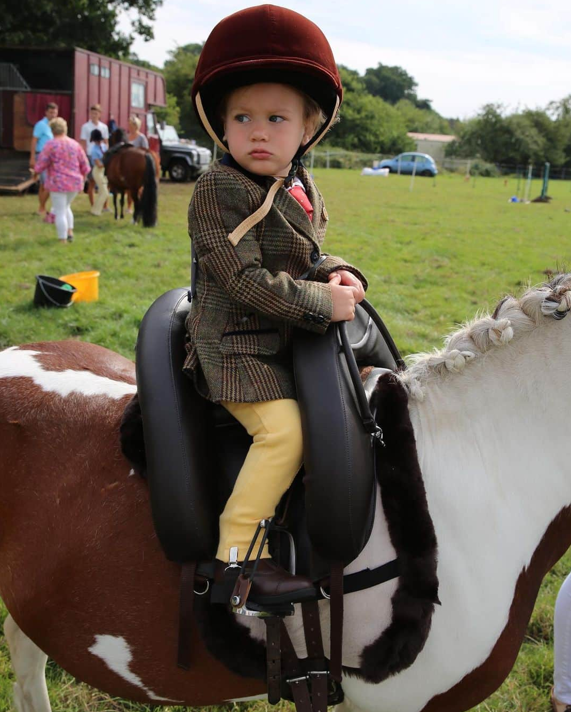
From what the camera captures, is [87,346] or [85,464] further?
[87,346]

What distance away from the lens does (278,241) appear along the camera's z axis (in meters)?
1.82

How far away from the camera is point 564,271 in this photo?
6.31 ft

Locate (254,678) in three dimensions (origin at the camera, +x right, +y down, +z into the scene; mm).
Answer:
(-99, 1024, 1946)

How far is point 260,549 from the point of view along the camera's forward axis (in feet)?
5.80

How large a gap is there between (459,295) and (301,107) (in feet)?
24.1

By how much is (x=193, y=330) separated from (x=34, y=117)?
63.9 ft

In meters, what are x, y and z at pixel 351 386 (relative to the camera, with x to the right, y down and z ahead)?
(0.19, 0.09, 1.77)

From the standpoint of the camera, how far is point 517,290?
6.41ft

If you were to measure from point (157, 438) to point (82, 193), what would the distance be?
17.5m

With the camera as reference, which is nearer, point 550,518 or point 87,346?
point 550,518

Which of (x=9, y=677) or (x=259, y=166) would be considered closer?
(x=259, y=166)

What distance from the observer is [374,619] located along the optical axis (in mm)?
1836

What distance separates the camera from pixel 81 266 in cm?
925

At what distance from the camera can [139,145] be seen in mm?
13406

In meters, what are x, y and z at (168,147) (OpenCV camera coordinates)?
(-4.23, -7.55, 22.22)

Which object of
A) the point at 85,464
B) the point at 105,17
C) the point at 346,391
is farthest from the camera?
the point at 105,17

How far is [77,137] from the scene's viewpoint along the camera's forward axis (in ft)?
60.5

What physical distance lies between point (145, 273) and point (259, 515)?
25.3 feet

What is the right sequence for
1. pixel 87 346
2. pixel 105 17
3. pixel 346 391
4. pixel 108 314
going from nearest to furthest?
pixel 346 391
pixel 87 346
pixel 108 314
pixel 105 17

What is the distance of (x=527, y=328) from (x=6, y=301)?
683 centimetres

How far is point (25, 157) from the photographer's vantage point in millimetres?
18115

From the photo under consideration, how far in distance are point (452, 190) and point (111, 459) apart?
94.3 ft
